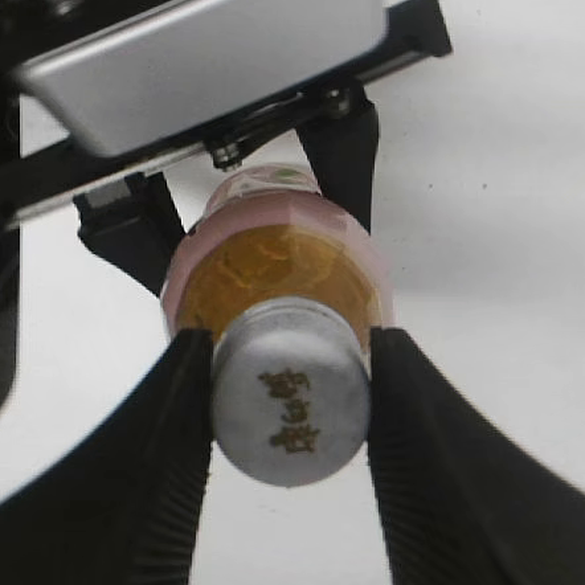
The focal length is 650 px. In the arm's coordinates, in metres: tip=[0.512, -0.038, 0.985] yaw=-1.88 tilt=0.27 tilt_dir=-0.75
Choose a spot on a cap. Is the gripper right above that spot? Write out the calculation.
Cap: at (291, 385)
Spot straight below the gripper: (293, 379)
Error right in the picture ≈ -0.002 m
Error up in the picture ≈ 0.004 m
Picture right, in the arm's axes = (cos(yaw), sin(yaw)) = (cos(-1.88), sin(-1.88)) = (-0.304, -0.953)
Picture up, in the arm's axes = (-sin(yaw), cos(yaw)) = (0.953, -0.304)
Move = error right × picture right + error up × picture up = -0.002 × (-0.304, -0.953) + 0.004 × (0.953, -0.304) = (0.004, 0.001) m
Target = tip + move = (0.512, -0.038) + (0.004, 0.001) = (0.516, -0.037) m
Distance to move = √(0.004² + 0.001²) = 0.004 m
Lined up (within 0.02 m)? 0.004 < 0.02, so yes
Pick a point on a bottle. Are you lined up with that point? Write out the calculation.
Bottle: at (277, 273)
Spot straight below the gripper: (293, 379)
Error right in the picture ≈ 0.000 m
Error up in the picture ≈ 0.015 m
Picture right, in the arm's axes = (cos(yaw), sin(yaw)) = (cos(-1.88), sin(-1.88)) = (-0.304, -0.953)
Picture up, in the arm's axes = (-sin(yaw), cos(yaw)) = (0.953, -0.304)
Move = error right × picture right + error up × picture up = 0.000 × (-0.304, -0.953) + 0.015 × (0.953, -0.304) = (0.014, -0.005) m
Target = tip + move = (0.512, -0.038) + (0.014, -0.005) = (0.526, -0.043) m
Distance to move = √(0.014² + (-0.005)²) = 0.015 m
Lined up (within 0.02 m)? 0.015 < 0.02, so yes
